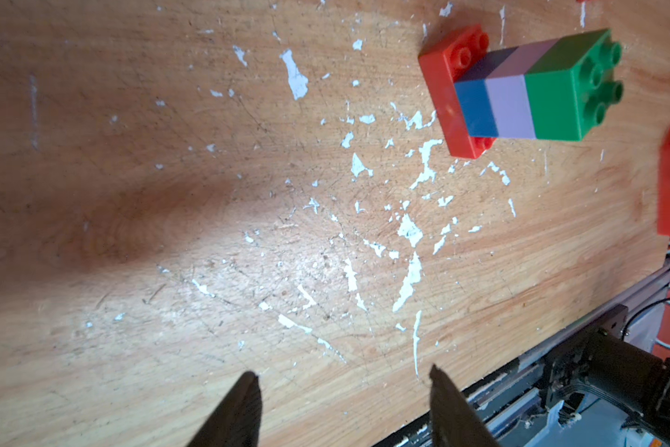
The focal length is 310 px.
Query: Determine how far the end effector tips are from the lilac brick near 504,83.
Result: 5.5 in
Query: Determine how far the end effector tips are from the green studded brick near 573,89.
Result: 5.4 in
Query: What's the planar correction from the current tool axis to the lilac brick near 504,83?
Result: right by 3.1 in and up by 2.8 in
